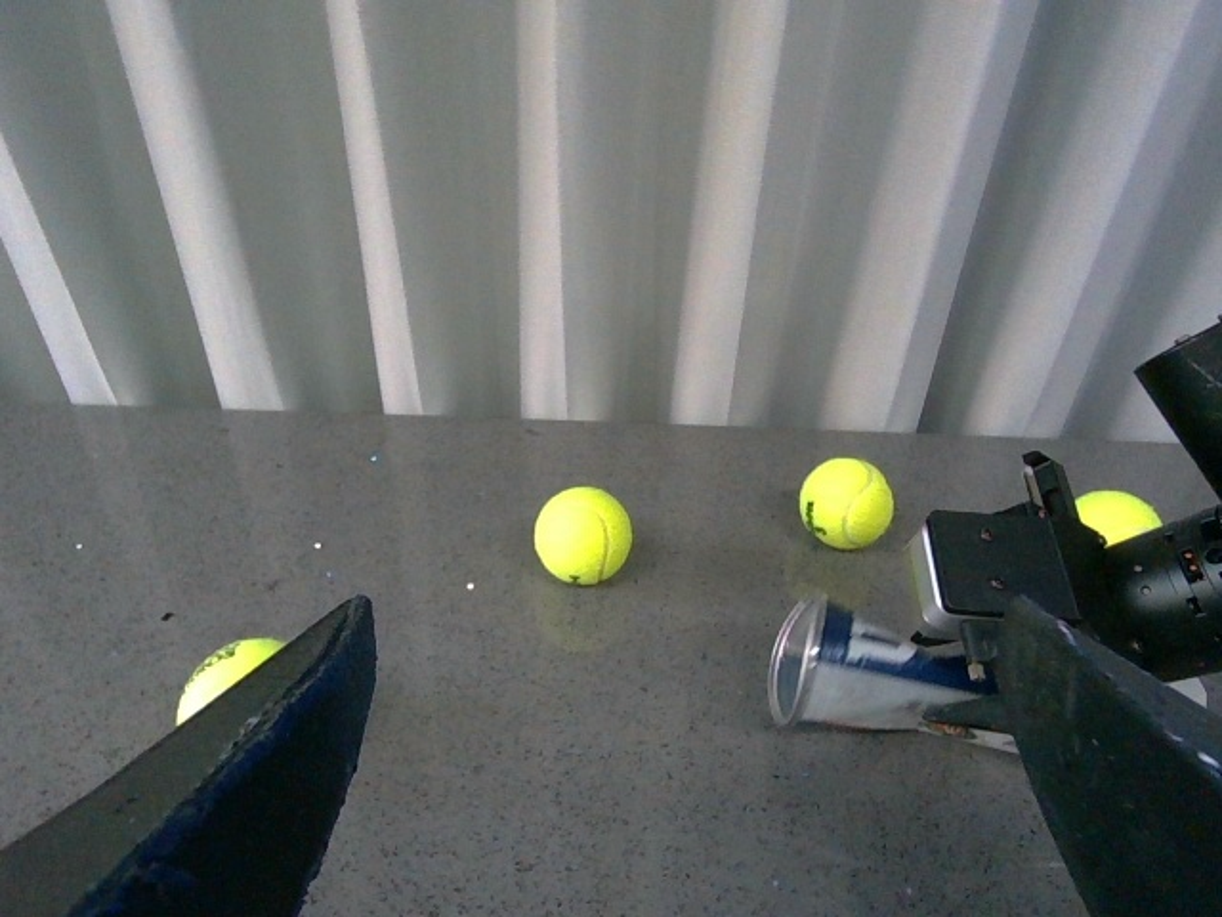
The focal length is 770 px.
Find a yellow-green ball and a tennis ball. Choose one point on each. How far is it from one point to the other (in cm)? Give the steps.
Yellow-green ball: at (239, 658), depth ~ 38.2 cm
Tennis ball: at (583, 526), depth ~ 50.4 cm
Offset in the image plane ~ 17.9 cm
Depth offset = 50.4 - 38.2 = 12.2 cm
Straight-line distance = sqrt(offset in the image plane**2 + depth offset**2) = sqrt(17.9**2 + 12.2**2) = 21.7 cm
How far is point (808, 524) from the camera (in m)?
0.580
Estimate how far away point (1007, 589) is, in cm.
27.8
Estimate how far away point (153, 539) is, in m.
0.558
